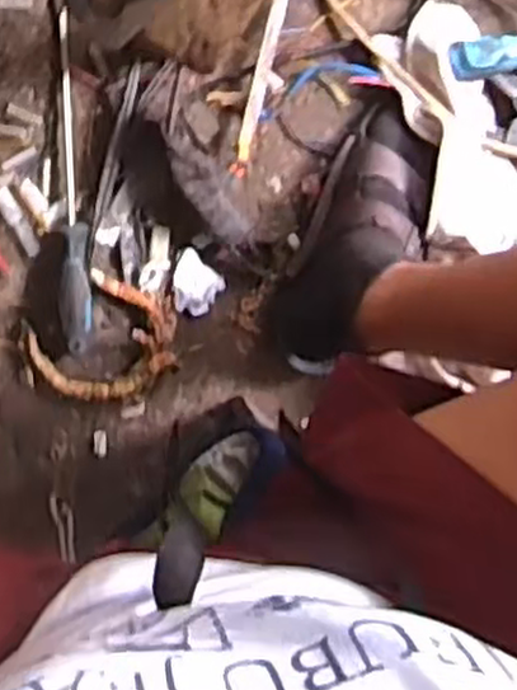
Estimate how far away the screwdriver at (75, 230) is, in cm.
78.7
